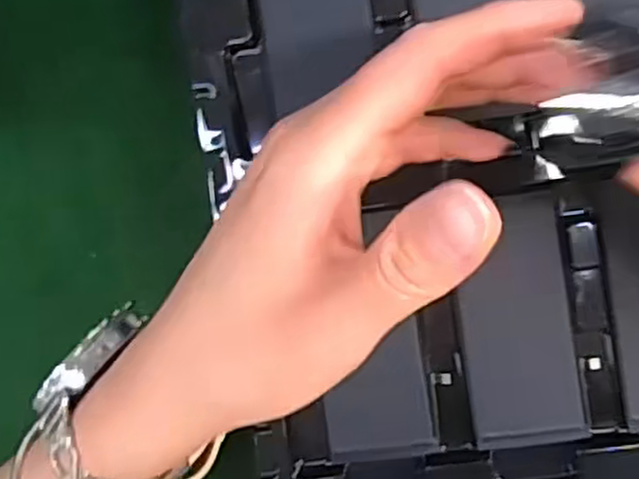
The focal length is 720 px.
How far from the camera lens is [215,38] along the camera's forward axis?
0.894 feet

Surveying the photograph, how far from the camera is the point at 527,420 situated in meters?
0.286

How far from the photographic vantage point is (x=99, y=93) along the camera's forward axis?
34.1 cm

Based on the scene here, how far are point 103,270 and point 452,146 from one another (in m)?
0.189

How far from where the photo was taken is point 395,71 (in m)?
0.181

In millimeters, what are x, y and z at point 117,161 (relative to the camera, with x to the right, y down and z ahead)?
(-96, -38, 347)

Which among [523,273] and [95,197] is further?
[95,197]

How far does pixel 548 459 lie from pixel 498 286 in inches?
2.86

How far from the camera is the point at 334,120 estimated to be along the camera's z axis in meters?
0.180

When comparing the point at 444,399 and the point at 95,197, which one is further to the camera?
the point at 95,197

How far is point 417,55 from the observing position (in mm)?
181

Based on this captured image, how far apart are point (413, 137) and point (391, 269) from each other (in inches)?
3.53

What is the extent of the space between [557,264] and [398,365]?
0.244 feet

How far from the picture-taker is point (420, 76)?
18.2 cm

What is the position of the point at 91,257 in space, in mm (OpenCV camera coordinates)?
(-107, 7, 345)

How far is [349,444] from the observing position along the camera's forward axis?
0.297 metres

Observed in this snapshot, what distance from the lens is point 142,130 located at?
347 millimetres

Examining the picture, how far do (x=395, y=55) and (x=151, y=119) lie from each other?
7.64 inches

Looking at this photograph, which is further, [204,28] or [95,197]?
[95,197]

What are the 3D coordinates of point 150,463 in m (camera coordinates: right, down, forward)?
(-0.049, 0.065, 0.219)

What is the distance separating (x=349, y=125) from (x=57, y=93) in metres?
0.209
